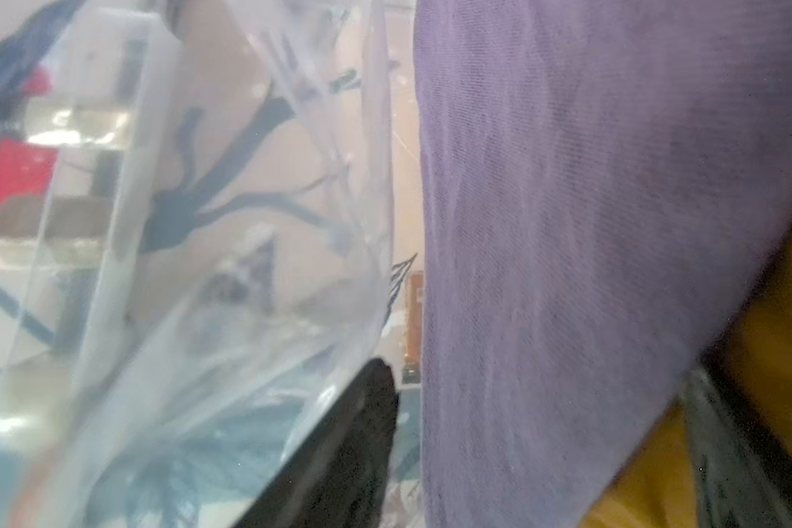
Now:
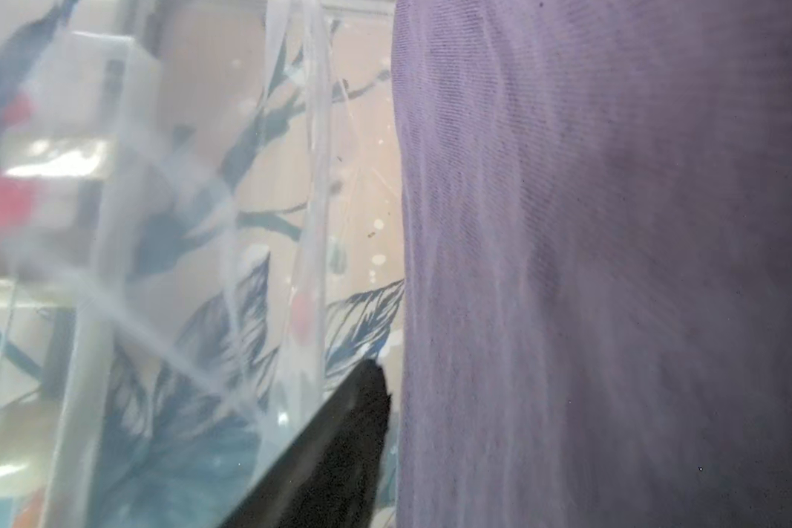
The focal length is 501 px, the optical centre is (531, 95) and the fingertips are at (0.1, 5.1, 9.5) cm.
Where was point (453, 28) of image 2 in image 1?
out of view
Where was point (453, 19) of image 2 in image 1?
out of view
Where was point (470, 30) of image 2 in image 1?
out of view
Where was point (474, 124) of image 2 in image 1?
[499, 67]
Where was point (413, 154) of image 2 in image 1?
[435, 111]
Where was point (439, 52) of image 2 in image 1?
[466, 10]
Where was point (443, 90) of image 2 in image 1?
[469, 44]
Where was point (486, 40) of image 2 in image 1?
out of view
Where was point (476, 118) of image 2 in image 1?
[502, 61]
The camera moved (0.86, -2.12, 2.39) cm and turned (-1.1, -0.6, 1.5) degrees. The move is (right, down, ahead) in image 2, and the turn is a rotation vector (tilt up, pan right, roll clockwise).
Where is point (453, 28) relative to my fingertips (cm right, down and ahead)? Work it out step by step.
Match in image 1: out of view, so can't triangulate
Estimated depth ≈ 13.8 cm
Right of the camera ≈ -2.2 cm
Down from the camera ≈ -1.7 cm
From the fingertips = (right, down, depth) - fingertips = (-2.2, -1.7, 13.8) - (0.1, 5.1, 9.5) = (-2.3, -6.8, 4.3) cm
Would closing now pinch that exact spot? no
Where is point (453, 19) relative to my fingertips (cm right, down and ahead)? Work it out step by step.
Match in image 1: out of view, so can't triangulate
Estimated depth ≈ 13.7 cm
Right of the camera ≈ -2.1 cm
Down from the camera ≈ -1.9 cm
From the fingertips = (right, down, depth) - fingertips = (-2.1, -1.9, 13.7) - (0.1, 5.1, 9.5) = (-2.2, -7.0, 4.2) cm
Would closing now pinch that exact spot? no
